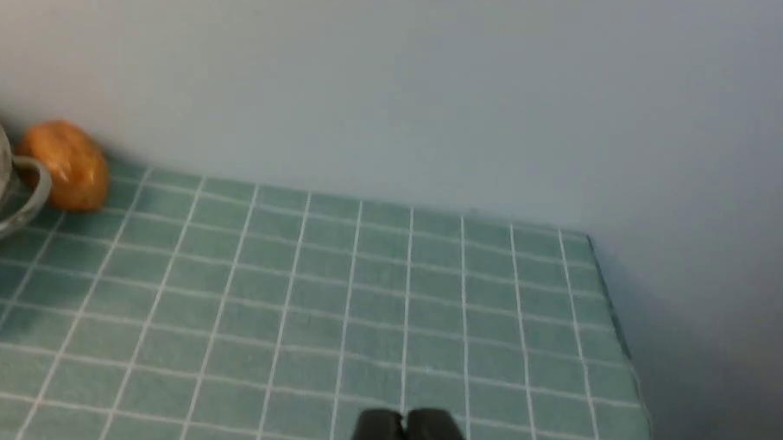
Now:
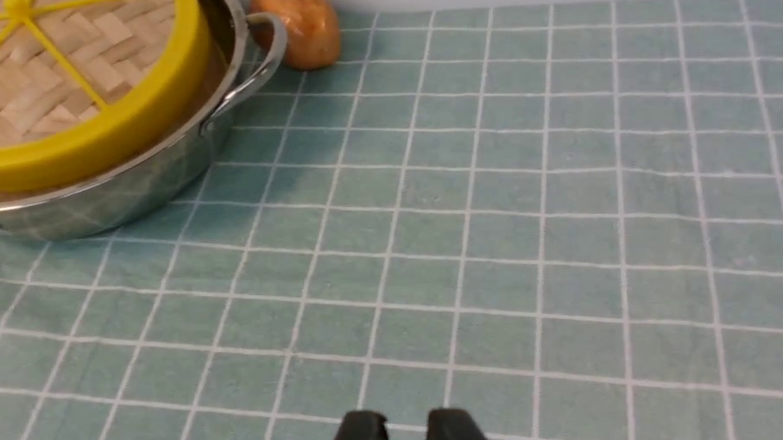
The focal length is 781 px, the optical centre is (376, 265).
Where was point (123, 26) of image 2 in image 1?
out of view
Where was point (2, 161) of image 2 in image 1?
out of view
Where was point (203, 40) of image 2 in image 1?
out of view
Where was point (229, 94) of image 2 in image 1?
out of view
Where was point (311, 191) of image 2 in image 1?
[45, 336]
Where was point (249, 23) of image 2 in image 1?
[15, 165]
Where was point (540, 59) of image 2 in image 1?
[292, 241]
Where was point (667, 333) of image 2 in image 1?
out of view
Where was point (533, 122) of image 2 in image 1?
[275, 298]
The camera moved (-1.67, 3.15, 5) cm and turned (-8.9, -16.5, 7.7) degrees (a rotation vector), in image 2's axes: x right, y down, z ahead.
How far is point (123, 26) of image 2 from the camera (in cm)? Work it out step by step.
Match in image 1: out of view, so can't triangulate
Estimated depth ≈ 52.8 cm
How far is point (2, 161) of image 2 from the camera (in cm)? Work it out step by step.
Match in image 1: out of view, so can't triangulate
Estimated depth ≈ 48.4 cm
